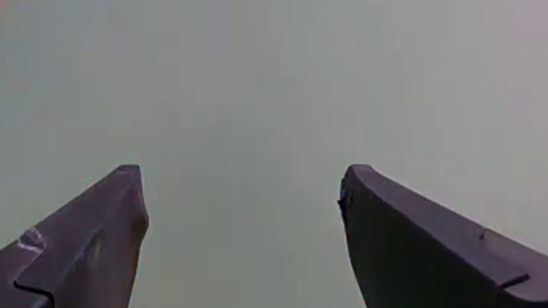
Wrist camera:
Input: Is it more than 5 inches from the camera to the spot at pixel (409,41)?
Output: Yes.
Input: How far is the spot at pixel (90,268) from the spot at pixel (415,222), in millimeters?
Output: Approximately 49 millimeters.
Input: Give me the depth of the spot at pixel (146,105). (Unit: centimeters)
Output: Approximately 24.3 centimeters.
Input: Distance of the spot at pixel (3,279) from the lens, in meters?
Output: Approximately 0.059 meters.
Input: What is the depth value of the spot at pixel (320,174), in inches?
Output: Approximately 10.6 inches.
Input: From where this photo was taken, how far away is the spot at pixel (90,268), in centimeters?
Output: Approximately 6.8 centimeters.
